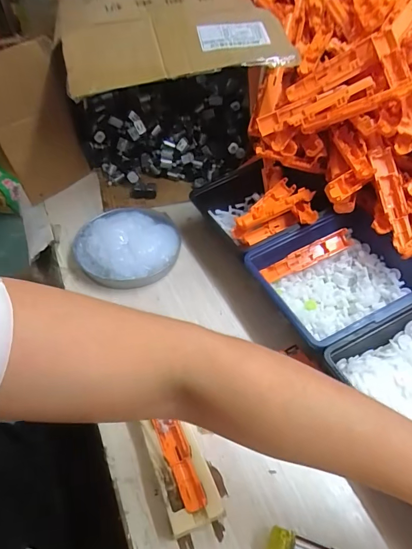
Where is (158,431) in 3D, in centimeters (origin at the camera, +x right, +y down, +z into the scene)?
(-4.5, 14.7, 34.6)

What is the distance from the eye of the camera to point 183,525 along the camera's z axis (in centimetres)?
29.7

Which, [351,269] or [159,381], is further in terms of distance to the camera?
[351,269]

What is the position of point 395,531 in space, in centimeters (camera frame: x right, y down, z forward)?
(15.8, 21.6, 31.8)

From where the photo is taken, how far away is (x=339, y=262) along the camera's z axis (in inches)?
18.42

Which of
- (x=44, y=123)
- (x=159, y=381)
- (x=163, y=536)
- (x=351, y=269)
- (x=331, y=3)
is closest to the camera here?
(x=159, y=381)

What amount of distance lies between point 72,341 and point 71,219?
431 millimetres

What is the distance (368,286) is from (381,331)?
8.0 cm

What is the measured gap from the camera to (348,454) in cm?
21.5

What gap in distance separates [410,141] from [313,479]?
36.8 centimetres

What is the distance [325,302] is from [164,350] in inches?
11.11

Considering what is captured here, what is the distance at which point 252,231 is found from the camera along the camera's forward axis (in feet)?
1.560

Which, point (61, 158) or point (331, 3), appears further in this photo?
point (61, 158)

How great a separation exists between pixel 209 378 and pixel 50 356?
83mm

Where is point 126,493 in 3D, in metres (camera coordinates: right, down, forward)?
(-0.072, 0.196, 0.329)

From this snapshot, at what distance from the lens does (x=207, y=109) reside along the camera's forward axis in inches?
26.59

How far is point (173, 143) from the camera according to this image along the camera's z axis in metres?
0.622

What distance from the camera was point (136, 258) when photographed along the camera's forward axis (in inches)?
19.34

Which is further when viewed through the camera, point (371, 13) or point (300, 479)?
point (371, 13)

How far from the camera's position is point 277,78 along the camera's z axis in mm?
546

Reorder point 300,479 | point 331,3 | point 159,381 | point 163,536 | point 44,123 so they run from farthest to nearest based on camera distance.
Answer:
point 44,123 → point 331,3 → point 300,479 → point 163,536 → point 159,381

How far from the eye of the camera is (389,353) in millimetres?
384

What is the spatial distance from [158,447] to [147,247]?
0.837 feet
